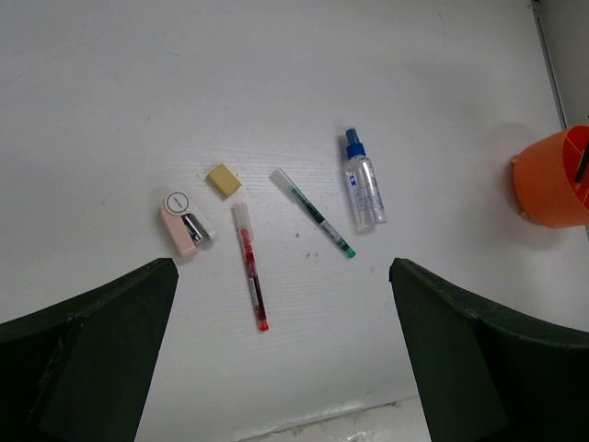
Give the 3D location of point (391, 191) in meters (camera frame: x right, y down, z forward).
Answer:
(0.129, -0.048, 0.490)

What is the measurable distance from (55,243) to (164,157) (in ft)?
0.435

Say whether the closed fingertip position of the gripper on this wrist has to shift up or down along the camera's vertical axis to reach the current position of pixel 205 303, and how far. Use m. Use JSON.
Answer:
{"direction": "down", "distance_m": 0.063}

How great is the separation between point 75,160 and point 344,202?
29.9 cm

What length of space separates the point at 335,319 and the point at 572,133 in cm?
44.9

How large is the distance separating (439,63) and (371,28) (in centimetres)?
13.1

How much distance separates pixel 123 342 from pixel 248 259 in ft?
0.936

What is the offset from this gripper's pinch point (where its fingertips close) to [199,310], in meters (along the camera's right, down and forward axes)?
(-0.094, 0.070, 0.216)

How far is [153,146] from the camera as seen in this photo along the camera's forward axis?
381 mm

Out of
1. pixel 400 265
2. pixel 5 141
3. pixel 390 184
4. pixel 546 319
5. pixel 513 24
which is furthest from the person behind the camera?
pixel 513 24

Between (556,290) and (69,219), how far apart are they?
68.8 centimetres

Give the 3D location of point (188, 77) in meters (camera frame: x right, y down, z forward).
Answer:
(-0.125, -0.170, 0.411)

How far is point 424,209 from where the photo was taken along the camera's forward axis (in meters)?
0.505

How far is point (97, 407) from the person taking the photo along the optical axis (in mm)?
92

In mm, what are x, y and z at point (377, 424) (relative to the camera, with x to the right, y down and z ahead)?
(93, 229, 413)

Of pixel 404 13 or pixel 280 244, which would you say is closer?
pixel 280 244

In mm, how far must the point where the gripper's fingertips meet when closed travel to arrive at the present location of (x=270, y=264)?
257

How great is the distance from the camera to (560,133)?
523 millimetres

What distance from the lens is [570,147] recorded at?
519 mm

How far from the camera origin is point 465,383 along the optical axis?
0.284ft

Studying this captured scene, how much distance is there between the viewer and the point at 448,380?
9.6 centimetres

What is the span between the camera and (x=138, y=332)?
0.115m

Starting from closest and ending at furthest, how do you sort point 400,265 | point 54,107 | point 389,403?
point 400,265 < point 54,107 < point 389,403

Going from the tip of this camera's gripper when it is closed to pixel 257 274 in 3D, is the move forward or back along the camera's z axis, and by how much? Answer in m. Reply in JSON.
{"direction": "forward", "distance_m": 0.242}

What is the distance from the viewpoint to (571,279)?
598mm

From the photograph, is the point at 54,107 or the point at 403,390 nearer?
the point at 54,107

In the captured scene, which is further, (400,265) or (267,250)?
(267,250)
